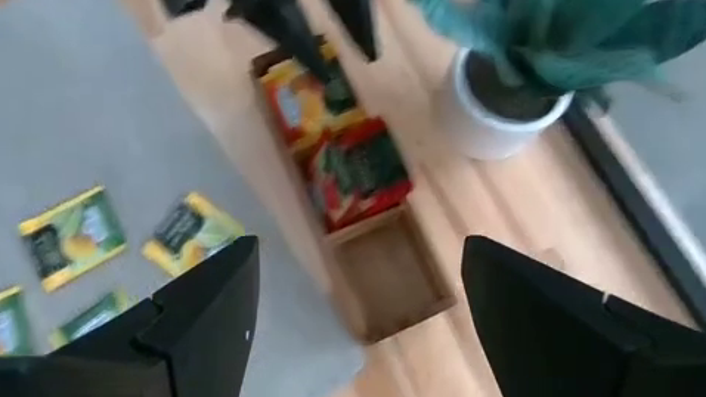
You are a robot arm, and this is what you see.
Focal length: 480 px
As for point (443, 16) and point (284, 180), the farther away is point (284, 180).
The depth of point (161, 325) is 6 centimetres.
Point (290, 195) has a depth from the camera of 42 centimetres.
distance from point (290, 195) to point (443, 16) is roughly 22 centimetres
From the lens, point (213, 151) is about 42 centimetres away.
